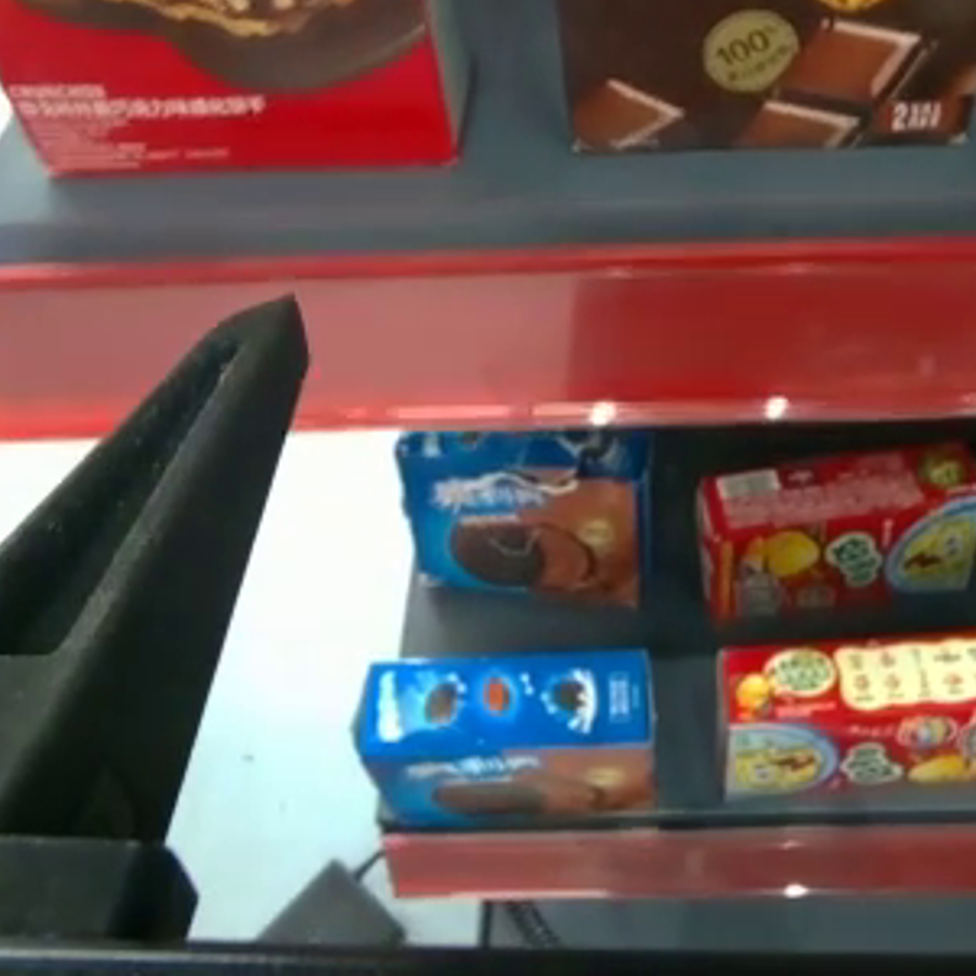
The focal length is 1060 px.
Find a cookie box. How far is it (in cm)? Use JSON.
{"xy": [507, 737], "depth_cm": 47.7}
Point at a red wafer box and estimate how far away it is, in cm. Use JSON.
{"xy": [860, 714], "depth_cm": 48.2}
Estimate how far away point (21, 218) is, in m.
0.234
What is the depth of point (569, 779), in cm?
49.6
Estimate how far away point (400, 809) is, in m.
0.509
